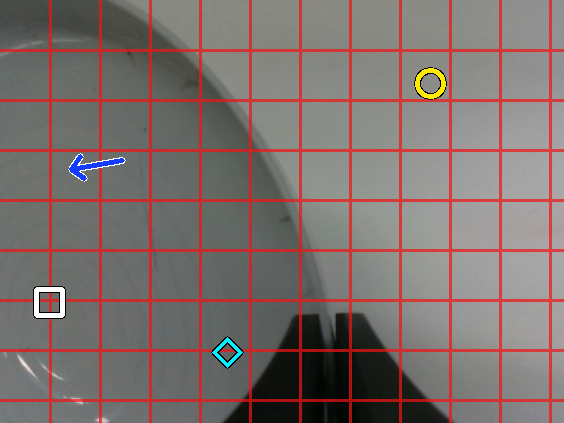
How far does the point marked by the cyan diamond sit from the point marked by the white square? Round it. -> 5 cm
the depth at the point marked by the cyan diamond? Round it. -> 13 cm
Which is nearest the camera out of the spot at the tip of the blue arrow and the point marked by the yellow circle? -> the spot at the tip of the blue arrow
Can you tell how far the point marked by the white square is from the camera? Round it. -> 15 cm
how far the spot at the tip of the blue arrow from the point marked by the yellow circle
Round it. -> 16 cm
